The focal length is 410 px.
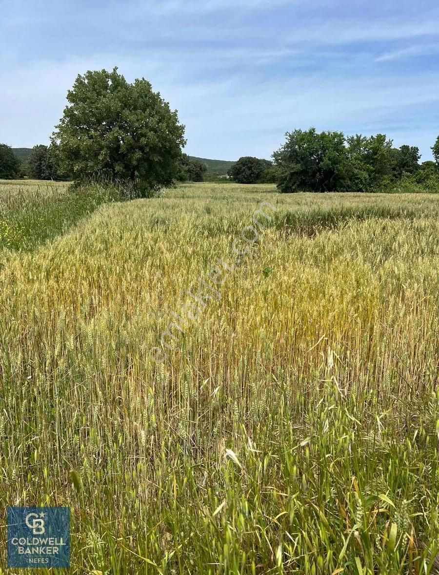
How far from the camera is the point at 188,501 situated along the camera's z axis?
52.3 inches

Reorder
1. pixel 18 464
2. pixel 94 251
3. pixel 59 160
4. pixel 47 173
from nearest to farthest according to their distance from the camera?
pixel 18 464 → pixel 94 251 → pixel 59 160 → pixel 47 173

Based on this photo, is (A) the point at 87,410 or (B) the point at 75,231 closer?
(A) the point at 87,410

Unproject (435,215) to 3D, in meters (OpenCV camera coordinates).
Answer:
(4.69, -1.57, 8.83)

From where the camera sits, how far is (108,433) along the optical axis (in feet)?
5.43

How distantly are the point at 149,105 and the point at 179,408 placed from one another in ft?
67.0

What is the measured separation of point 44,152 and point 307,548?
8676cm

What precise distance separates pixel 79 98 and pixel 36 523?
20808mm

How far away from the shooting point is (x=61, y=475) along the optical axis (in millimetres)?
1663

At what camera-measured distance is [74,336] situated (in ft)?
8.13

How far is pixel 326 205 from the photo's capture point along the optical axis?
10.6m

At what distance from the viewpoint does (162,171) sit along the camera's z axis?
20266 mm

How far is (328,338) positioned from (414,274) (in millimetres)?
1416

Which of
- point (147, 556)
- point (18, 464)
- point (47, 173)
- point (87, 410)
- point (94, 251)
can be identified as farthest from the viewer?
point (47, 173)

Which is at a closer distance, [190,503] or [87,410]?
[190,503]

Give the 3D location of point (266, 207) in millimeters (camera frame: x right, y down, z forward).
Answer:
(1088, -1843, 9422)

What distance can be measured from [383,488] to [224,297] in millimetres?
1818

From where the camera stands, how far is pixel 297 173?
3938 cm

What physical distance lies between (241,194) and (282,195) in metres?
2.42

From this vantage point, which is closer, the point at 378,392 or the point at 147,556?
the point at 147,556

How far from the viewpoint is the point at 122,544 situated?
114 cm

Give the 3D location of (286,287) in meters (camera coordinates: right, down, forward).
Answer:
(0.47, 0.00, 2.86)

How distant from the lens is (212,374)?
2.22 meters
